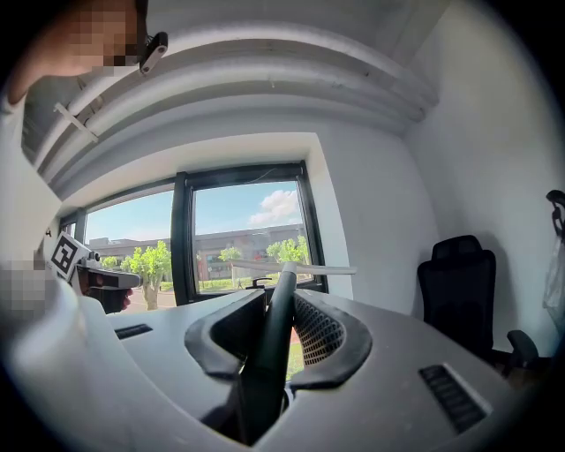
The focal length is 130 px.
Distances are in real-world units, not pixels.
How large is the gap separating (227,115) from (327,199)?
80.4cm

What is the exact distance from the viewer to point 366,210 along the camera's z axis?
2.069ft

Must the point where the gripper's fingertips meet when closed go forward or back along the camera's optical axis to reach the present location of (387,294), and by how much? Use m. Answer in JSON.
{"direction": "forward", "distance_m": 0.446}

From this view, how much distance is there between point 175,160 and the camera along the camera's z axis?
0.69 m

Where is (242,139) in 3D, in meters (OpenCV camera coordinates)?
(-0.217, -0.481, 0.681)

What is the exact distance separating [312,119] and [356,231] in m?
0.75

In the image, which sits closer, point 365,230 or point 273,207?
point 365,230

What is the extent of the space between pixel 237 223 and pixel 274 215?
0.28 m

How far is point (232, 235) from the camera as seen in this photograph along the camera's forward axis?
2.982 feet

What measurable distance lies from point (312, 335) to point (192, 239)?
3.146ft

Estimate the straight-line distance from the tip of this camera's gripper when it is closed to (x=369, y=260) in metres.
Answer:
0.66

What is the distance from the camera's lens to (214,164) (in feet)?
2.78

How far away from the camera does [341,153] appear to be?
2.274 feet

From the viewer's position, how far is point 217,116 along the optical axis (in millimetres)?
658

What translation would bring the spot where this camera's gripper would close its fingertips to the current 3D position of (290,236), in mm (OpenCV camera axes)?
(85, 39, 861)

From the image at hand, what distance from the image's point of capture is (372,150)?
2.480 ft

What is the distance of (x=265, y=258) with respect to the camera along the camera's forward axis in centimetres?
91.2

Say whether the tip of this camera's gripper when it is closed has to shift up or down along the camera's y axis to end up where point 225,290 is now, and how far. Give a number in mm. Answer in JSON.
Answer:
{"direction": "down", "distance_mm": 400}

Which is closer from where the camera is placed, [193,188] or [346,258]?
[346,258]

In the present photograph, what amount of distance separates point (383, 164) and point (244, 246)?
113.1 centimetres

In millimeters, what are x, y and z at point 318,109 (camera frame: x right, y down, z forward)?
(261, -786, 732)

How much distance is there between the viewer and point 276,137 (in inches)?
27.75

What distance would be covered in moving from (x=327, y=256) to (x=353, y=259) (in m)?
0.21

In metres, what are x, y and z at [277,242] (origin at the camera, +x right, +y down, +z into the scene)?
(-0.018, 0.134, 0.947)

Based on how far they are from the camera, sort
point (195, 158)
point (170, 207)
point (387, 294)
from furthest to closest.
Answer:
point (170, 207), point (195, 158), point (387, 294)

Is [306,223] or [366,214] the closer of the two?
[366,214]

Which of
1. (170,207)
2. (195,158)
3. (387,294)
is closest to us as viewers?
(387,294)
